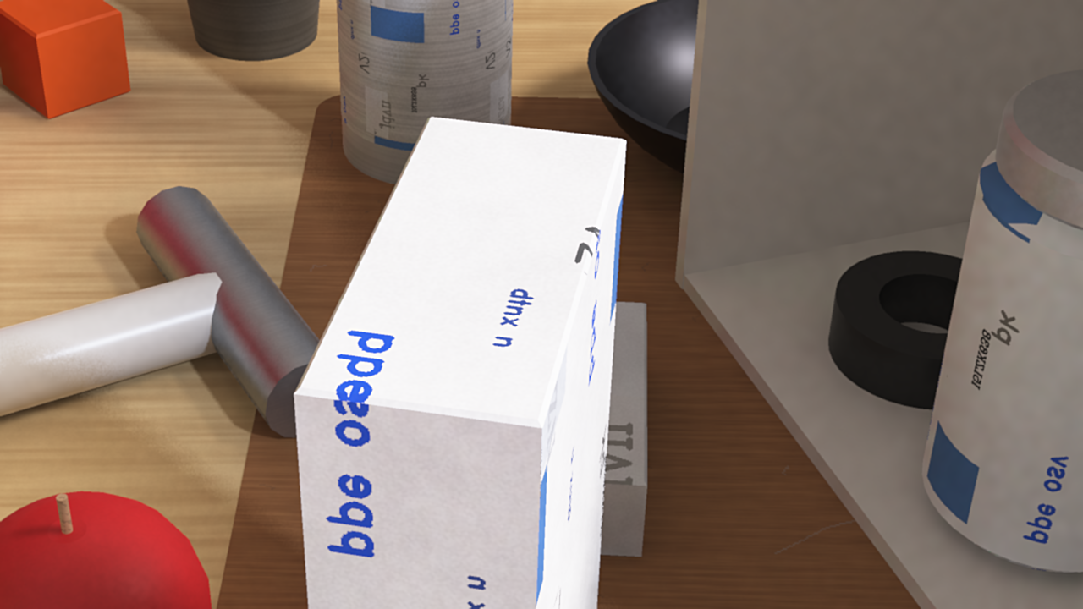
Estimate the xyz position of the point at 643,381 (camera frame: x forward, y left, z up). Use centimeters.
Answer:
(50.9, -2.9, -2.2)

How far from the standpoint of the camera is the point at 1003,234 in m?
0.43

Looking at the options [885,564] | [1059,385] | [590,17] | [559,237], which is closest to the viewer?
[559,237]

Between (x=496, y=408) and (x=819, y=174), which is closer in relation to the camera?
(x=496, y=408)

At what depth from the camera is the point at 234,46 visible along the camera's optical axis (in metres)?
0.72

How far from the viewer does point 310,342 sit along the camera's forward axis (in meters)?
0.52

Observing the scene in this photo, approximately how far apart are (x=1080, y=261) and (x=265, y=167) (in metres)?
0.33

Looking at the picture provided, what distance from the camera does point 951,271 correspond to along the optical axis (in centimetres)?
56.4

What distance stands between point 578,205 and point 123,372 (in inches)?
10.44

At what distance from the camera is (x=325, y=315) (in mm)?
578

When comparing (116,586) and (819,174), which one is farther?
(819,174)

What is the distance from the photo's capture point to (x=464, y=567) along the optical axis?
0.28 meters

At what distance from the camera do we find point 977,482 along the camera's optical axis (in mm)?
470

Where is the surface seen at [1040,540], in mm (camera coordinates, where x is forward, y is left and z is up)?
(467, -131, -62)

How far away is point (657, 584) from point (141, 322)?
0.18 meters

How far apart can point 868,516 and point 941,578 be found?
29 mm

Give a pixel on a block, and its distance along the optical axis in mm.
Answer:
(63, 53), 668 mm

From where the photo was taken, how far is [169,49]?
2.389 feet
